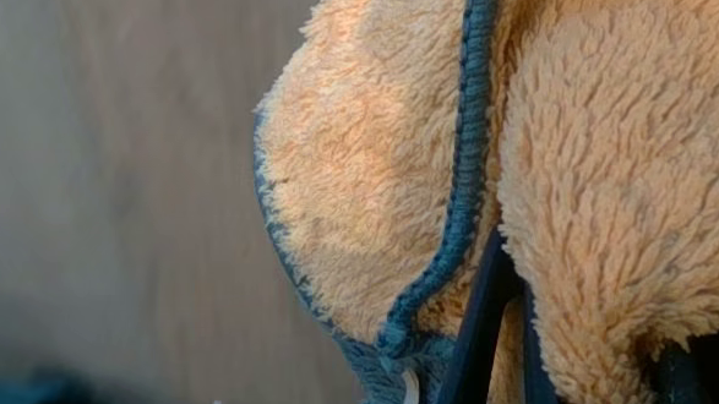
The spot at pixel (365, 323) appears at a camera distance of 134 millimetres.
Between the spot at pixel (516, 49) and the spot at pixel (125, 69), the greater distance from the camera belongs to the spot at pixel (125, 69).
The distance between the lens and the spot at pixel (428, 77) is 123 millimetres.
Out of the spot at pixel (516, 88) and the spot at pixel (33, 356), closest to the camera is the spot at pixel (516, 88).
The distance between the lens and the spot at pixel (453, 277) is 122 millimetres.
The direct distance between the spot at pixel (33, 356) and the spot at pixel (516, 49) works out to 520 millimetres.
